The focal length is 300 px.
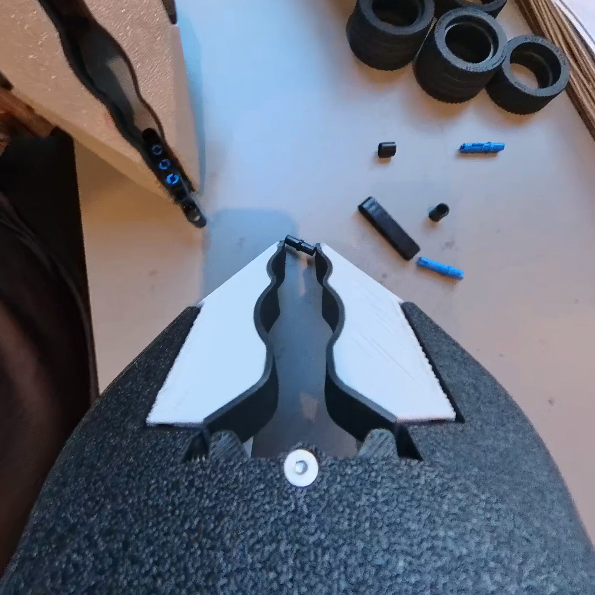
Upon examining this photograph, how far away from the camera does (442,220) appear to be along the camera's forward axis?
0.528ft

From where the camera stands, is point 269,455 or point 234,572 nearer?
point 234,572

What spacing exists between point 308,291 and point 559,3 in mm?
230

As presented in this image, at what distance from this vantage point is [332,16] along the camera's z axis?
17.2 centimetres

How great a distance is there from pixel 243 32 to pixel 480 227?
18.0 cm

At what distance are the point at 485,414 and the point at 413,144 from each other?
0.154 metres

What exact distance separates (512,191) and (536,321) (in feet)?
0.243

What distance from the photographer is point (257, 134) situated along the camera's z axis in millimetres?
161

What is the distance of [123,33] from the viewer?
10.2 cm

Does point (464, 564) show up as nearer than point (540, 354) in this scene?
Yes

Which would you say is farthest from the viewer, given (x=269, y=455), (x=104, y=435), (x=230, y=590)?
(x=269, y=455)

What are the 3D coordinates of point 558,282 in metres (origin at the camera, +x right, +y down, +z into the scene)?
(0.142, -0.009, 0.160)

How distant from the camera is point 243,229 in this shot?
0.508ft

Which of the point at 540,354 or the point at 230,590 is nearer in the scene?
the point at 230,590

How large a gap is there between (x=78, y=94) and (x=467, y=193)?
0.187 meters

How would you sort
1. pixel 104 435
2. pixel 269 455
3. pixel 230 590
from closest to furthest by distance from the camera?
pixel 230 590 → pixel 104 435 → pixel 269 455

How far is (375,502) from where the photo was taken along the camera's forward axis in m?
0.050

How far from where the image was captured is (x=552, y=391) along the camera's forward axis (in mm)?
153

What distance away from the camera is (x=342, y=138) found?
0.536ft

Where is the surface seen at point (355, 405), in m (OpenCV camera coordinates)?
(0.013, 0.024, 0.070)

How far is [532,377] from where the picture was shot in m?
0.153

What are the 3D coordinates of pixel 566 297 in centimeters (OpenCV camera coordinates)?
(14.6, -0.1, 15.9)

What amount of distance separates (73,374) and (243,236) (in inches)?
6.25
